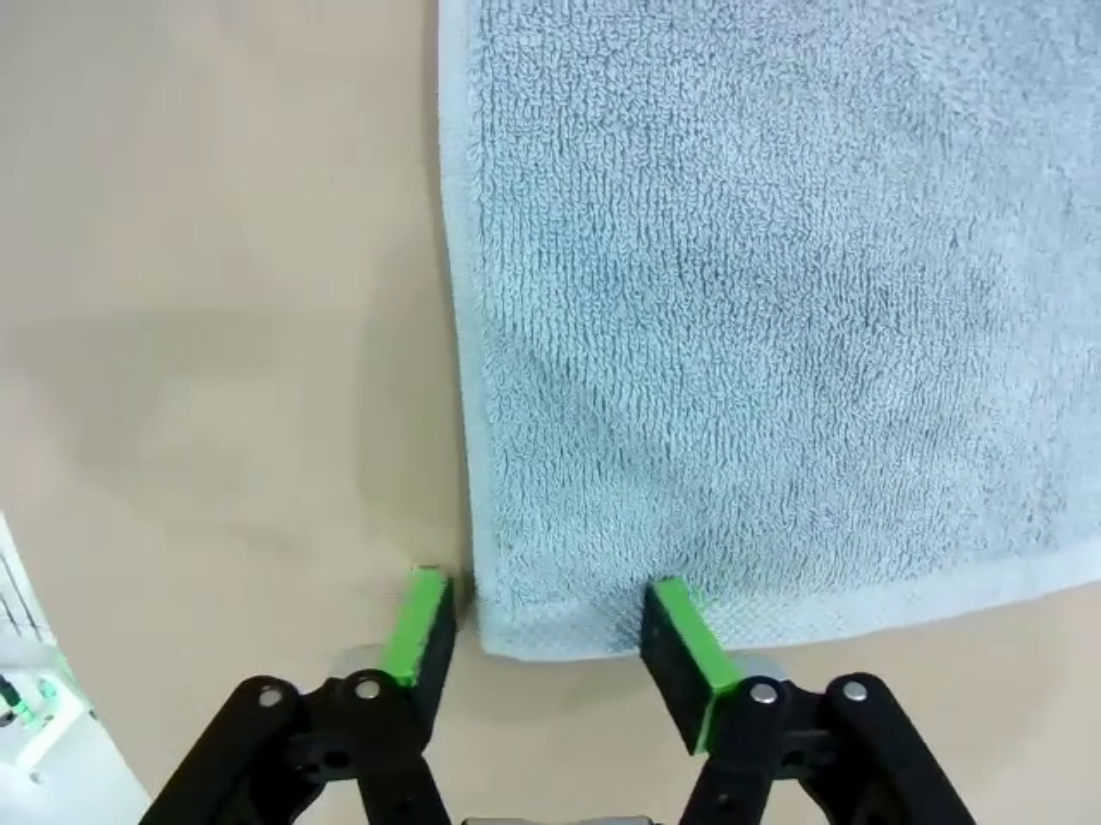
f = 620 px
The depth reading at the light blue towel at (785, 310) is twelve centimetres.
